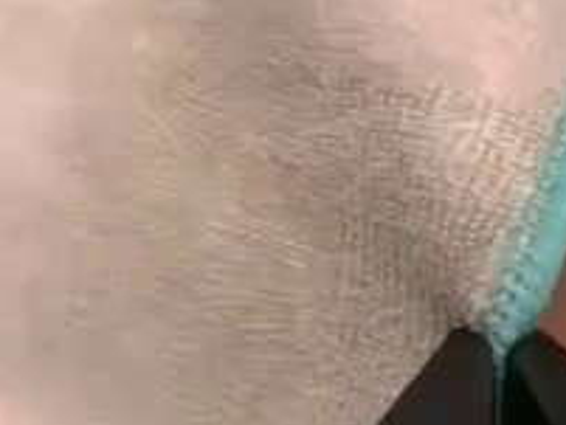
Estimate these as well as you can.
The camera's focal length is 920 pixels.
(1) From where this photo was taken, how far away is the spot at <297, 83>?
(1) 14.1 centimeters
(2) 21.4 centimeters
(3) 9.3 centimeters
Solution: 1
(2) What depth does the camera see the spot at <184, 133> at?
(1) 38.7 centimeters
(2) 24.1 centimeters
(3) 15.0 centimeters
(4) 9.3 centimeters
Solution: 3
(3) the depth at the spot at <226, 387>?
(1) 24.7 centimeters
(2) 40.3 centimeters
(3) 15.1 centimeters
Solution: 3
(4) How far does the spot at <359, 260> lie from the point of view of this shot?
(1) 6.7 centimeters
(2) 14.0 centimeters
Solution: 2
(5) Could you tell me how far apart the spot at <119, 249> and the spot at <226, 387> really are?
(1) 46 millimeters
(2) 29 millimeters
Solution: 2
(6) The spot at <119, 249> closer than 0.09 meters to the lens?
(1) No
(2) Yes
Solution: 1
